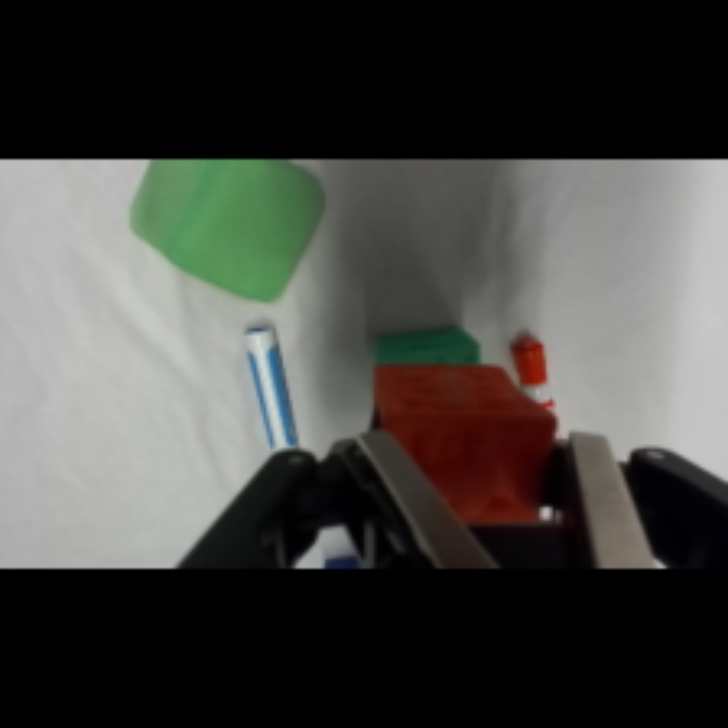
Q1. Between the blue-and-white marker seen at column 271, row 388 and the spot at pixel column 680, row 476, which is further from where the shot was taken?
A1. The blue-and-white marker seen at column 271, row 388

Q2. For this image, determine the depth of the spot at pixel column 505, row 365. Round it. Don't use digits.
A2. Twenty-six centimetres

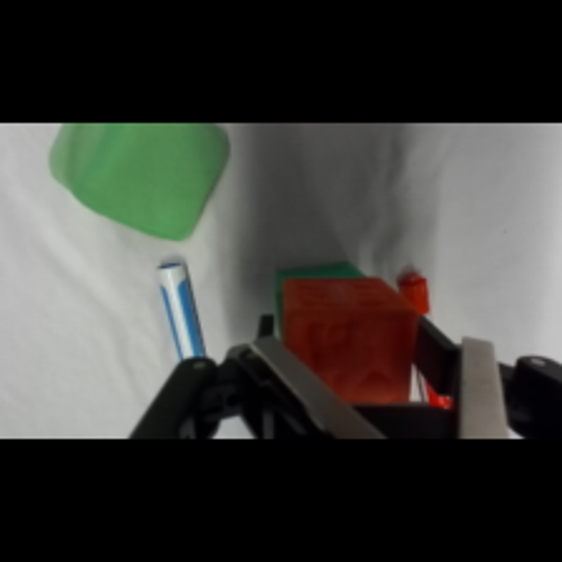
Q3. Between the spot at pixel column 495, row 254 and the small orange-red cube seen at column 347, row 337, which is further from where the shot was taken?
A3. The spot at pixel column 495, row 254

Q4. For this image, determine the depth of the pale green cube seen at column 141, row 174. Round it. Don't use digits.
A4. Seventeen centimetres

